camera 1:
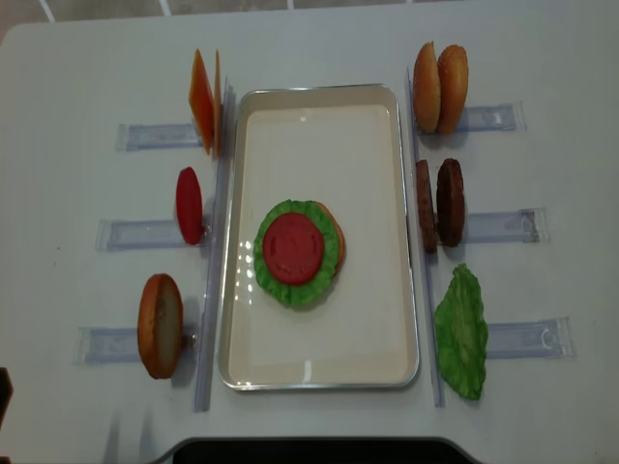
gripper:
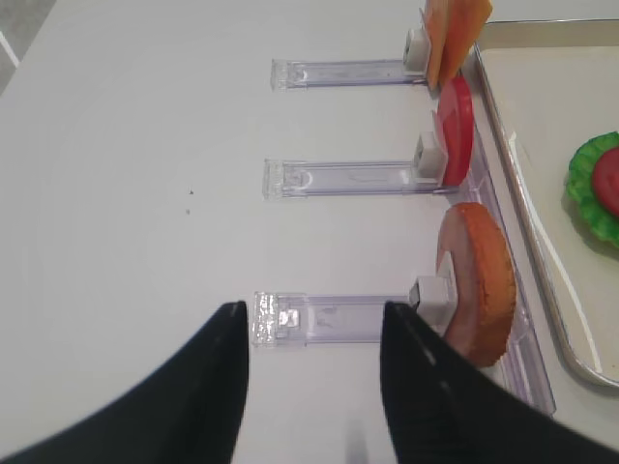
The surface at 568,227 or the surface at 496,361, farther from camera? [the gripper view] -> In terms of distance to the camera, between the surface at 568,227 and the surface at 496,361 the larger belongs to the surface at 568,227.
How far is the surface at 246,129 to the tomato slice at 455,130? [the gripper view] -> The segment joining the surface at 246,129 and the tomato slice at 455,130 has a length of 20.4 centimeters.
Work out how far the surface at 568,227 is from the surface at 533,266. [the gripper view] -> The surface at 568,227 and the surface at 533,266 sit about 4.8 centimeters from each other.
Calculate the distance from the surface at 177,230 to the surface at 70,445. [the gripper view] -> As the crow flies, the surface at 177,230 to the surface at 70,445 is 35.1 centimeters.
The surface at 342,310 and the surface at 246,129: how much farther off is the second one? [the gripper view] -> The range offset of the surface at 246,129 beyond the surface at 342,310 is 12.0 centimeters.
